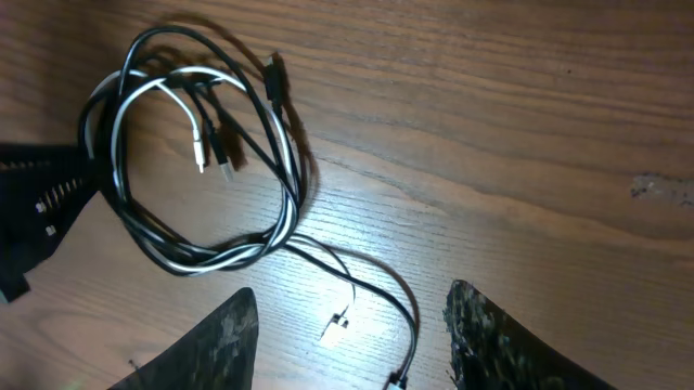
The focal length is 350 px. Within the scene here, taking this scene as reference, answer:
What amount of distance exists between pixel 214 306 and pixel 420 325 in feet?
0.576

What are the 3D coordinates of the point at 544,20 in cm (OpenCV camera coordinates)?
(10.9, -9.4, 18.9)

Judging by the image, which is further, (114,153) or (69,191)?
(114,153)

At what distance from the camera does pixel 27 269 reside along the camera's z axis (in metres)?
0.219

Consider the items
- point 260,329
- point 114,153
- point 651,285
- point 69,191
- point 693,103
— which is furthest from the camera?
point 260,329

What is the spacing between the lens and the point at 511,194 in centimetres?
22.2

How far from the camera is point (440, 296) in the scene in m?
0.256

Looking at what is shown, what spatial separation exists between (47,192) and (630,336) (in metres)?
0.394

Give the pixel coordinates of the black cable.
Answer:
[269, 130]

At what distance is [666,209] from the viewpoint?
8.12 inches

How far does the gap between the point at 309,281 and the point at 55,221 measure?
0.590 ft

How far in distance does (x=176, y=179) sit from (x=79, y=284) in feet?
0.556

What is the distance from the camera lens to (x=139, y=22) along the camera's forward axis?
238 mm

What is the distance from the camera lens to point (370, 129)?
0.228 m

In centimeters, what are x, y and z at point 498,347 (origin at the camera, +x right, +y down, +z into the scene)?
(2.9, 2.9, 6.5)

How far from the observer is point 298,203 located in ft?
0.815

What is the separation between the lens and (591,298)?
0.233 metres

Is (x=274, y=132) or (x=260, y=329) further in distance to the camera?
(x=260, y=329)
